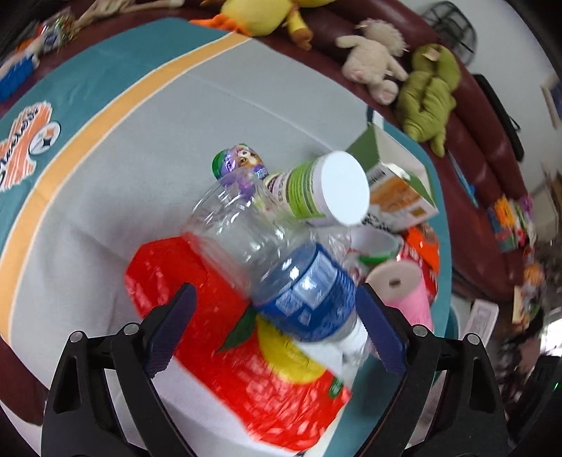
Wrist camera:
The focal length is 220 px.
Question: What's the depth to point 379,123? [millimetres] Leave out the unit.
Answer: 388

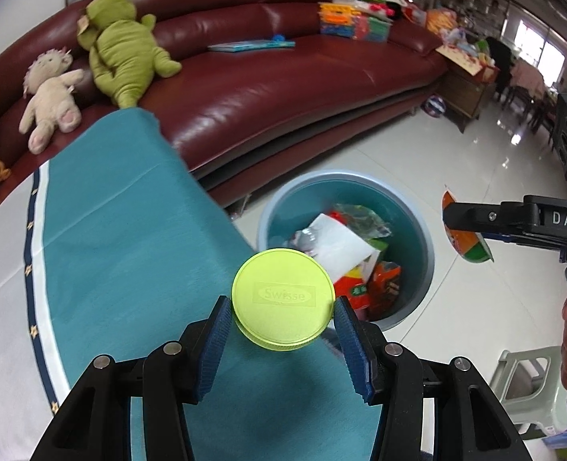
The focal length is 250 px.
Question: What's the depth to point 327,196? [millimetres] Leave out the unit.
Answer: 380

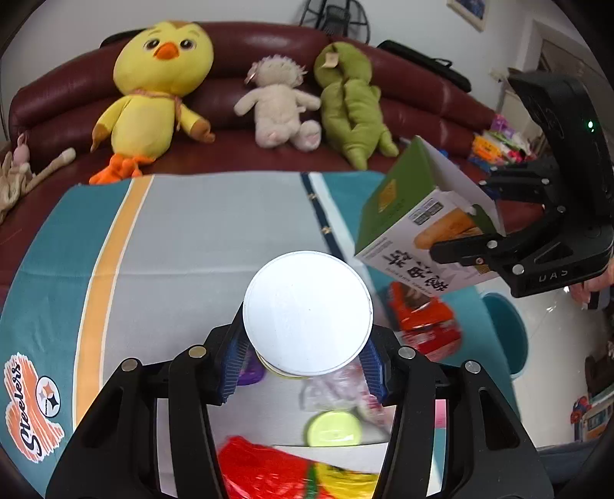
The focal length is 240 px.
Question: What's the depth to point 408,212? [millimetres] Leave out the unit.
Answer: 133

